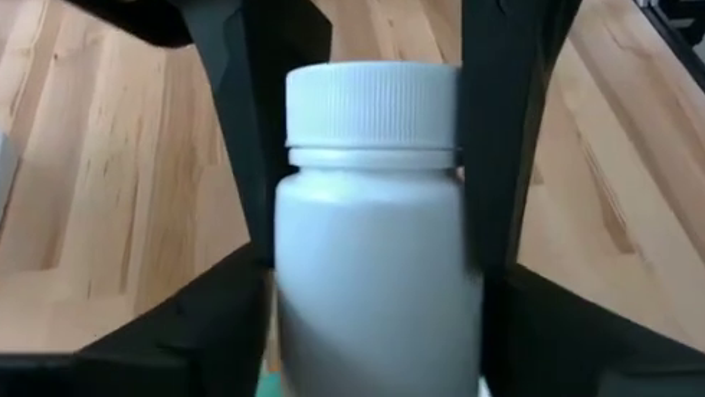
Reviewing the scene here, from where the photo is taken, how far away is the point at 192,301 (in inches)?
2.89

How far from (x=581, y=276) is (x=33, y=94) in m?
0.461

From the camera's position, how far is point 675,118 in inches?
16.33

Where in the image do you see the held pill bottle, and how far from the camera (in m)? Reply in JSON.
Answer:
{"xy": [369, 268], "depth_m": 0.079}

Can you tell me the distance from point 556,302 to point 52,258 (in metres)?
0.336

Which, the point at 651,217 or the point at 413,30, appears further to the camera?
the point at 413,30

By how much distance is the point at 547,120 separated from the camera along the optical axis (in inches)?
15.94

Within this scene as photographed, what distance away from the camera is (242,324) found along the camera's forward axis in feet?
0.261

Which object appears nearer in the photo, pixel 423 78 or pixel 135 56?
pixel 423 78

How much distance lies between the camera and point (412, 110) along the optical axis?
0.254ft

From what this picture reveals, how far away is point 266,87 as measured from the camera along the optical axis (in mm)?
103

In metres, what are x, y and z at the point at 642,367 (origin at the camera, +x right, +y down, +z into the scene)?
(0.035, 0.020, 0.058)

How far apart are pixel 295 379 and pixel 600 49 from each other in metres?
0.481

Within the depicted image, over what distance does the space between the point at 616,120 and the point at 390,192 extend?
0.405 meters

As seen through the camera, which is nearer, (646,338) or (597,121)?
(646,338)

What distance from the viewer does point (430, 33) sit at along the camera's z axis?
0.455 meters

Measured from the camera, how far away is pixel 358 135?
0.078m

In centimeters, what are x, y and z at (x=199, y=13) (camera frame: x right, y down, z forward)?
(-3.3, -4.0, 9.8)
